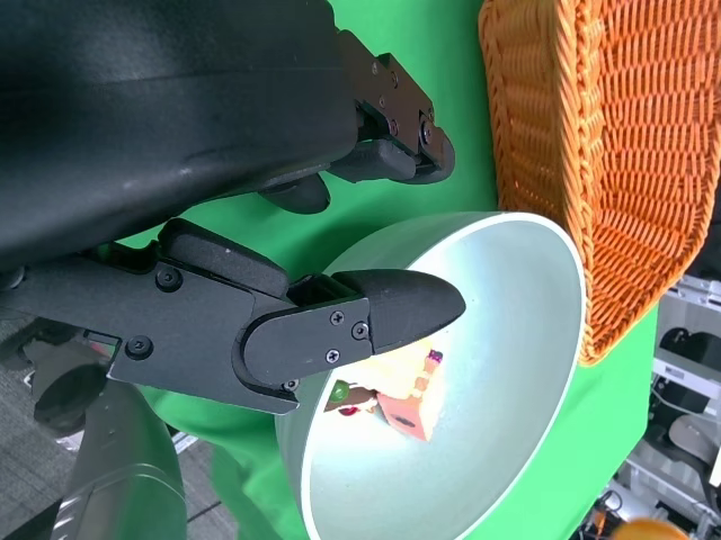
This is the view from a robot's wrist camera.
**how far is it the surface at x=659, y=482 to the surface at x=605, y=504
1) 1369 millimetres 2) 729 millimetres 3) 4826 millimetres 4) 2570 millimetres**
2

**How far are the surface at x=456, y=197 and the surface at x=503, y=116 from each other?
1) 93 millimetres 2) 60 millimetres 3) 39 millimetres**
2

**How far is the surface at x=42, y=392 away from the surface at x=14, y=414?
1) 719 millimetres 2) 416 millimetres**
2

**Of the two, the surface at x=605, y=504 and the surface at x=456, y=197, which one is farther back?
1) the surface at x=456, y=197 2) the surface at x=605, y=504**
2

